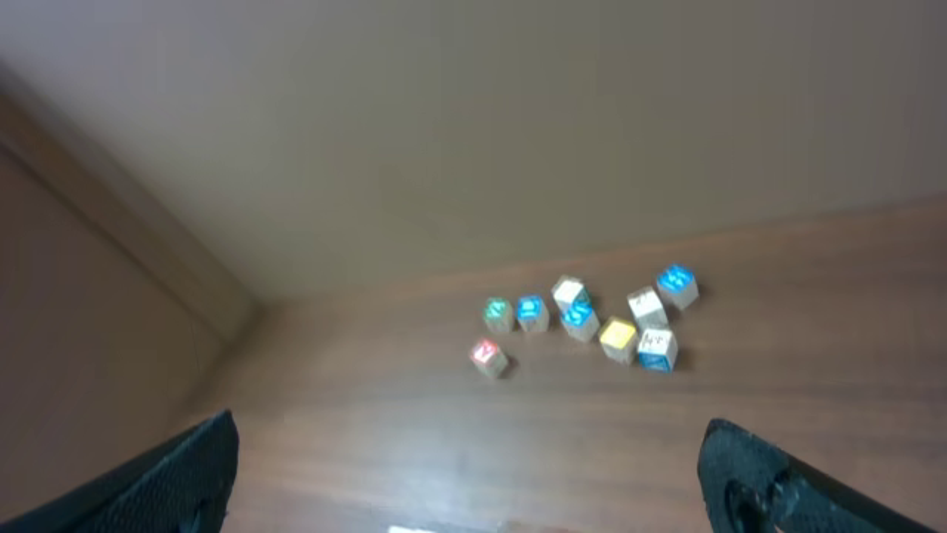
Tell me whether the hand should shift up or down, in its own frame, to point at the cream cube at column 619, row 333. Shift down.
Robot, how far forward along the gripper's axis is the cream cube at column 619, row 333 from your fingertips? 36.4 cm ahead.
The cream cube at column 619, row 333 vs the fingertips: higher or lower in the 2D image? In the 2D image, the cream cube at column 619, row 333 appears higher than the fingertips.
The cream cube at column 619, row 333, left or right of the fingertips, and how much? My estimate is 15.7 cm to the right.
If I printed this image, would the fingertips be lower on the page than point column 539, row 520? No.
